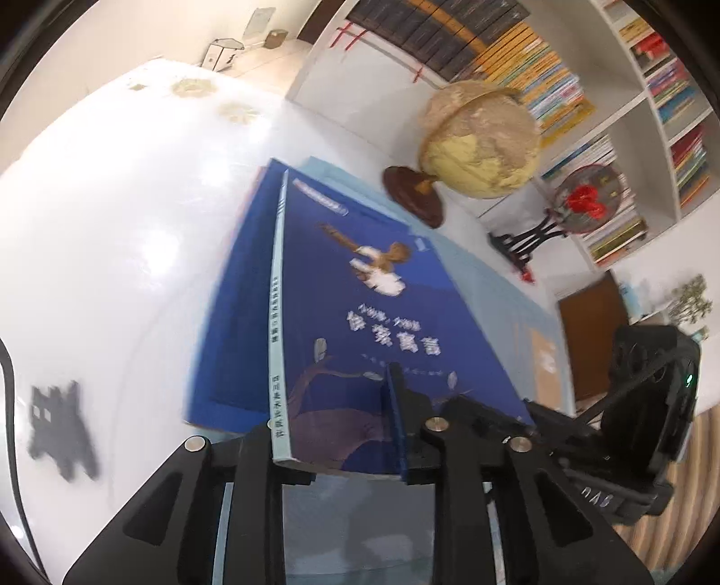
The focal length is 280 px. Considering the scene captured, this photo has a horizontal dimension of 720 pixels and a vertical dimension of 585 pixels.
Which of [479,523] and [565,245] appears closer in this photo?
[479,523]

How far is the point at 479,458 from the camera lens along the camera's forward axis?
6.2 cm

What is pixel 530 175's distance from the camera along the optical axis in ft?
0.978

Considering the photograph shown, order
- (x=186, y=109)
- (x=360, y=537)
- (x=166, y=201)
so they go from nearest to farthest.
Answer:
(x=360, y=537) → (x=166, y=201) → (x=186, y=109)

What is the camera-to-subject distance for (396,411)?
8.8cm

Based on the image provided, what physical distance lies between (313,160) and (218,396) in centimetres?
32.7

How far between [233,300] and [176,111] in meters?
0.334

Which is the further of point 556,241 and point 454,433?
point 556,241

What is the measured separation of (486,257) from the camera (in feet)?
1.703

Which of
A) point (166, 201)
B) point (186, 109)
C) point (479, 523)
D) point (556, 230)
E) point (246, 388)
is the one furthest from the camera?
point (556, 230)

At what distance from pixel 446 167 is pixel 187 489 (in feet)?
1.267

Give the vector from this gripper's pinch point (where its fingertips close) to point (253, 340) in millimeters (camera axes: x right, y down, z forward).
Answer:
(-57, -13, 16)

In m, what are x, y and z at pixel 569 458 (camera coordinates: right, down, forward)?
(0.160, 0.119, 0.137)

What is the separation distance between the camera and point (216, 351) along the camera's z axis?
0.435 ft

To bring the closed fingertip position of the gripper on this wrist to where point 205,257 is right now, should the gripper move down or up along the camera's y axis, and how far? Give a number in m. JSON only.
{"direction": "up", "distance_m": 0.072}

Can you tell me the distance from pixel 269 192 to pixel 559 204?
0.559 meters

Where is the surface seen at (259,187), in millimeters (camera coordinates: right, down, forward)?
(-76, -90, 198)

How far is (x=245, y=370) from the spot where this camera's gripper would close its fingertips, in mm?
59

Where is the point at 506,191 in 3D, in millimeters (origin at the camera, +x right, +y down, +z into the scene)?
(207, -151, 322)

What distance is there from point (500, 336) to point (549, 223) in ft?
1.030

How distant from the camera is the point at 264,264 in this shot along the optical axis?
17.1 cm

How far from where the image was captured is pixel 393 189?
0.407 meters

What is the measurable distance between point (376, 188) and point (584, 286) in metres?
0.807

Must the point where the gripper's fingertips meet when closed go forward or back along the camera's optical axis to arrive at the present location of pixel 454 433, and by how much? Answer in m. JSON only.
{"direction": "back", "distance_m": 0.057}

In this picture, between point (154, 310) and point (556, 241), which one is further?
point (556, 241)

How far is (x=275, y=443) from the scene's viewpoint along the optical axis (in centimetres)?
6.9

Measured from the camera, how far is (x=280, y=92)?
380 mm
